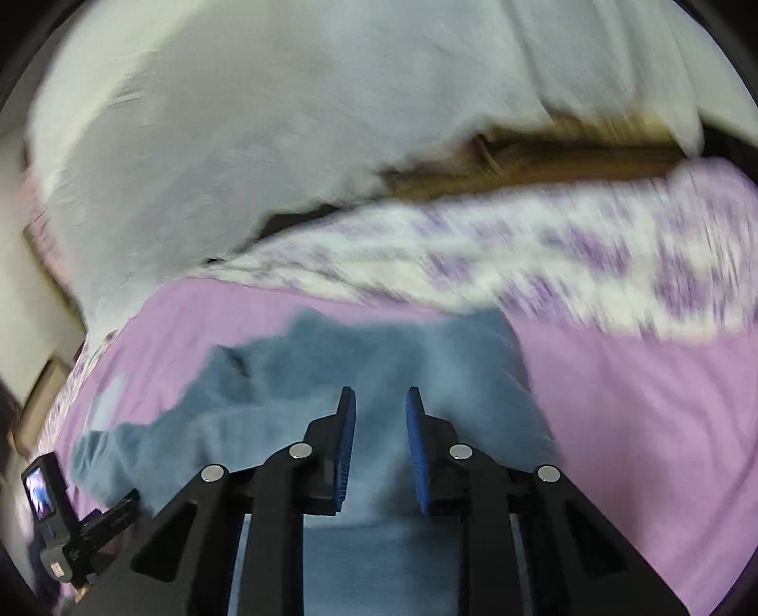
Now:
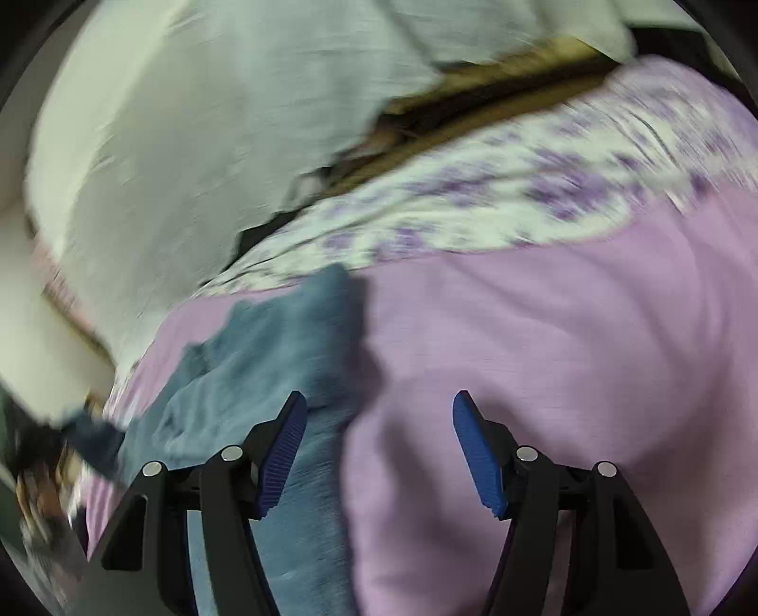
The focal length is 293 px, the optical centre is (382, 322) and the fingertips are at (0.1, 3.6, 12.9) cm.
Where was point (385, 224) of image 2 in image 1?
[515, 270]
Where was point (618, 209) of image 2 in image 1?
[711, 319]
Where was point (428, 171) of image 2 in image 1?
[550, 222]
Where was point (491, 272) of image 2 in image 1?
[640, 359]
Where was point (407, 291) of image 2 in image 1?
[574, 363]
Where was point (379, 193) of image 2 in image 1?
[494, 228]
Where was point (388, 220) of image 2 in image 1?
[516, 266]
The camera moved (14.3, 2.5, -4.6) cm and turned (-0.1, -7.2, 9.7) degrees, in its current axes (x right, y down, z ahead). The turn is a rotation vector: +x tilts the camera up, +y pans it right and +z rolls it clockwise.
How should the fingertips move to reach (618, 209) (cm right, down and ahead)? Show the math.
Same point in image 1: (711, 319)
Lens distortion: too large to triangulate
Estimated depth ~ 13.6 cm
Right of the camera ~ 15.7 cm
Down from the camera ~ -7.6 cm
Offset = (right, down, depth) - fingertips = (15.7, -7.6, 13.6) - (0.1, 3.6, 12.9) = (15.6, -11.2, 0.7) cm
Between the fingers? no
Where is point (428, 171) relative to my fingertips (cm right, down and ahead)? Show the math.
Same point in image 1: (550, 222)
Lens distortion: too large to triangulate
Estimated depth ~ 28.5 cm
Right of the camera ~ 5.0 cm
Down from the camera ~ -16.5 cm
Offset = (right, down, depth) - fingertips = (5.0, -16.5, 28.5) - (0.1, 3.6, 12.9) = (4.9, -20.1, 15.6) cm
Between the fingers? no
